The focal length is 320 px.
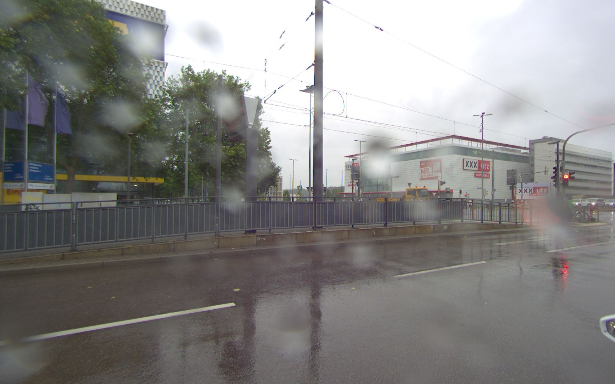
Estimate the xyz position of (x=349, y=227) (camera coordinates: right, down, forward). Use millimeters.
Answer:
(1239, 984, 9774)

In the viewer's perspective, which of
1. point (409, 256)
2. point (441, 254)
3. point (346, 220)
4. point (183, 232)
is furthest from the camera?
point (441, 254)

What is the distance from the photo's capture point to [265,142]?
4156 cm

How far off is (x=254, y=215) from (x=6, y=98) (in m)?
23.9

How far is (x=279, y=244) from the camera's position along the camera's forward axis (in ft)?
27.3

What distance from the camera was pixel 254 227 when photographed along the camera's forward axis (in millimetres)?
8349

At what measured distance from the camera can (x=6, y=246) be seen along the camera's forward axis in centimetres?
585

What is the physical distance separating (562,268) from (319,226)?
1927 cm

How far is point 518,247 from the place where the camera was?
15.6 metres

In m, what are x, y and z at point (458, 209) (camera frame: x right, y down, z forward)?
(6.11, 0.62, 13.00)

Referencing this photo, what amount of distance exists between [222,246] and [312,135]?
167 inches

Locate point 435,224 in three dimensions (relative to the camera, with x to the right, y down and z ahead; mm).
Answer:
(4781, 1084, 11965)

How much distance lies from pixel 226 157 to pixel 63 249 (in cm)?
3051

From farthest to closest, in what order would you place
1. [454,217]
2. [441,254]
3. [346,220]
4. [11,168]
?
[11,168], [454,217], [441,254], [346,220]

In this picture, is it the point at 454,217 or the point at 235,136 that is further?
the point at 454,217

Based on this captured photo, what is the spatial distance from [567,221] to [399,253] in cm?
1393

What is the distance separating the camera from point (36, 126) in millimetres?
30003

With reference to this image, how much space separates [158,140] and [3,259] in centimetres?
2867

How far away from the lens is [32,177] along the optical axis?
2501 centimetres

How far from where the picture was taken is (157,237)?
7168 mm

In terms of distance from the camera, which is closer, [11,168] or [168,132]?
[11,168]

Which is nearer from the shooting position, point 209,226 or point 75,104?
point 209,226

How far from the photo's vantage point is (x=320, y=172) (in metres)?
9.81
